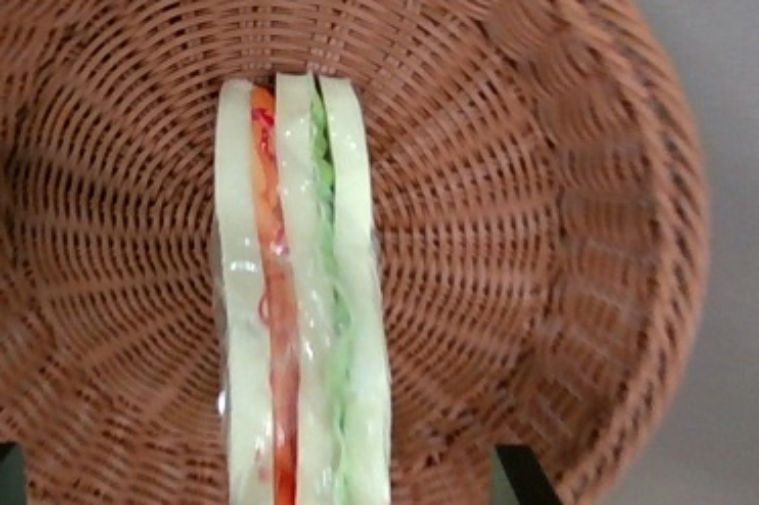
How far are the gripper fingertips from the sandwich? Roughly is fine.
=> Approximately 7cm.
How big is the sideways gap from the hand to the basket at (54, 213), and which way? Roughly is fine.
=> Left 9cm.
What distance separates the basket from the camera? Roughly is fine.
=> Approximately 32cm.
